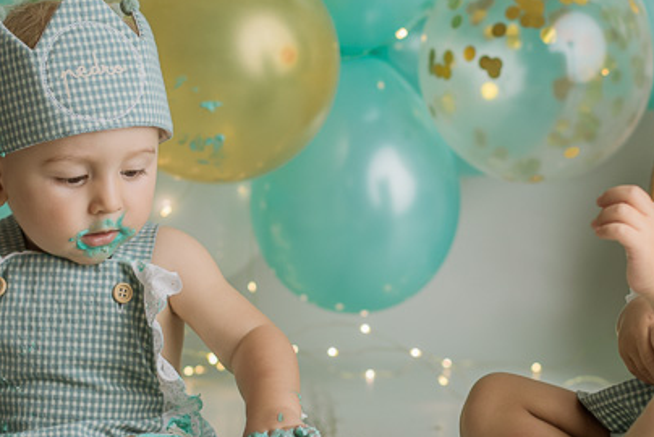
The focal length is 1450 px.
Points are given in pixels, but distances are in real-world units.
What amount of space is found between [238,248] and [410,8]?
591 mm

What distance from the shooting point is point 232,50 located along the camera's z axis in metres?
2.32

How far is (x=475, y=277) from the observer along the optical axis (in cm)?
323

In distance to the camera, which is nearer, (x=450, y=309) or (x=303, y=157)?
(x=303, y=157)

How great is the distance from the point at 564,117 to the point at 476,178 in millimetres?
693

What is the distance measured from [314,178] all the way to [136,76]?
2.49ft

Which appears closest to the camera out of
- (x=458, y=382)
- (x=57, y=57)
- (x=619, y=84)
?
(x=57, y=57)

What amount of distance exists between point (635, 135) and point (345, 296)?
0.85 meters

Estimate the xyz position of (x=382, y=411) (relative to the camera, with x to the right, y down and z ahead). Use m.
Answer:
(0.11, 0.38, 2.81)

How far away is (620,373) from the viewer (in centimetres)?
317

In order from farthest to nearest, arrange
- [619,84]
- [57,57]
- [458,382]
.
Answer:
[458,382], [619,84], [57,57]

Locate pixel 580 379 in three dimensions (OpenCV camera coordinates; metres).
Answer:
(0.54, 0.34, 3.08)

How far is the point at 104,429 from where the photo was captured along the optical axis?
1.94 meters

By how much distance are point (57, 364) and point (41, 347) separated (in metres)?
0.03

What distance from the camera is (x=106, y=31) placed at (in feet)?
6.19

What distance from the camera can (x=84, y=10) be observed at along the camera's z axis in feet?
6.18

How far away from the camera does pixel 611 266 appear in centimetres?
320

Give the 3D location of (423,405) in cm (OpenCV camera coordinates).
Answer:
(19, 37, 286)

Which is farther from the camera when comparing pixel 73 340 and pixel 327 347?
pixel 327 347

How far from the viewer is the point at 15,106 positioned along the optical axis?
72.9 inches

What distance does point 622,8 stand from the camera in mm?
2495

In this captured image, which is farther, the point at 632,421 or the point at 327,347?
the point at 327,347

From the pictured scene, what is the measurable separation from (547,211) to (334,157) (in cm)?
77
